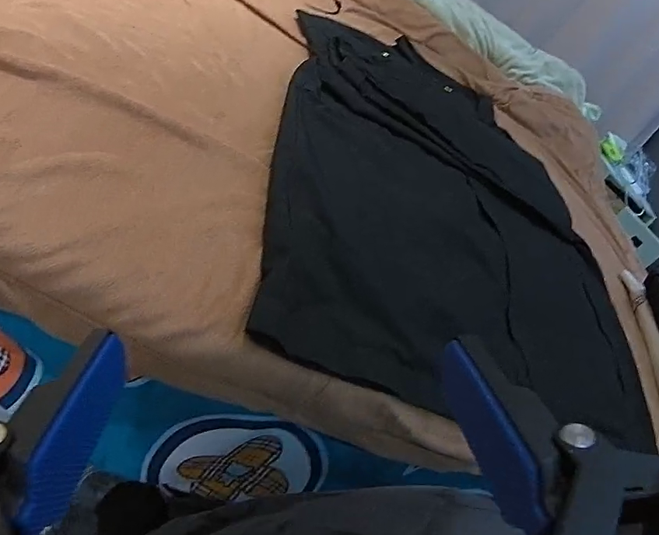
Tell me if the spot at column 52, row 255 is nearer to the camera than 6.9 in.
no
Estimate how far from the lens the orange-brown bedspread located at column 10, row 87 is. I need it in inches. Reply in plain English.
Around 10.5 in.
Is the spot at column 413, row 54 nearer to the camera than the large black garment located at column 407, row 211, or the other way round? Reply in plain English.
The large black garment located at column 407, row 211, it seems.
